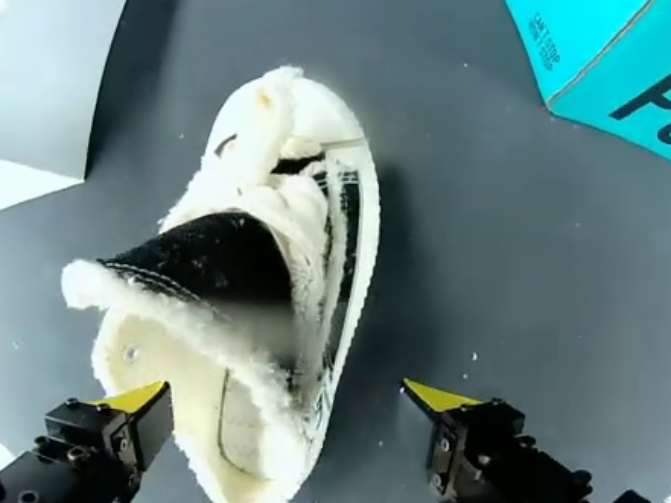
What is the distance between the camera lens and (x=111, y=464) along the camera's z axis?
5.2 centimetres

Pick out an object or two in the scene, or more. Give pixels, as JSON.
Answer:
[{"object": "shoe", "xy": [286, 294]}]

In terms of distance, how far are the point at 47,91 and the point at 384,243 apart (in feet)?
0.932

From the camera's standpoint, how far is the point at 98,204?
0.693 ft

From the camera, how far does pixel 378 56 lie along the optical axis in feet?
0.648

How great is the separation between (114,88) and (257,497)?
347 millimetres

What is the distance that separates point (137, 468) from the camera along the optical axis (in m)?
0.065

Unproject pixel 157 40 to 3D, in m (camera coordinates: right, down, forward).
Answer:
(-0.152, -0.200, 0.215)

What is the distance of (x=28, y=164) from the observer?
0.490ft

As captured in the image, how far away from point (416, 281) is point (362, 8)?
21.1 cm

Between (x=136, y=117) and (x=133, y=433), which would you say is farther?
(x=136, y=117)

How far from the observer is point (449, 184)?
0.190 m

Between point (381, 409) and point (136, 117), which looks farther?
point (136, 117)

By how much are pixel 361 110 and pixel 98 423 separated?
0.688 ft

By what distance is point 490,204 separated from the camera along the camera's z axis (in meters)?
0.187

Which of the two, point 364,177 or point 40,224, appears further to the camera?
point 40,224

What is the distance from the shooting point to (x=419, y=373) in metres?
0.185

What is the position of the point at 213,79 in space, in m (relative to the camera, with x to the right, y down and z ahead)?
(-0.087, -0.133, 0.207)
